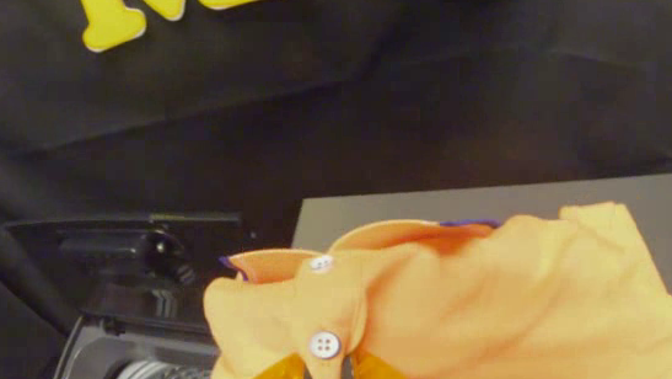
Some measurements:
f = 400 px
Operator: Is the lid at (127, 245) nearer to the point the photo was taken from than point (17, 293)?
Robot: yes
Operator: Is point (377, 378) nearer to the point the photo was taken from than point (232, 83)?
Robot: yes
Operator: Is point (102, 54) nearer to the point the photo was taken from than point (63, 159)?
Robot: yes
Operator: Is point (434, 85) nearer to the point the photo was taken from than point (132, 260)?
Robot: no
Operator: Between point (377, 378) and the lid at (127, 245), what's the distance, in centimeters?
Robot: 32.5
Operator: If you measured straight from point (132, 260) to point (63, 159) with a ruler, what would you get, in centimeters?
Robot: 51.1
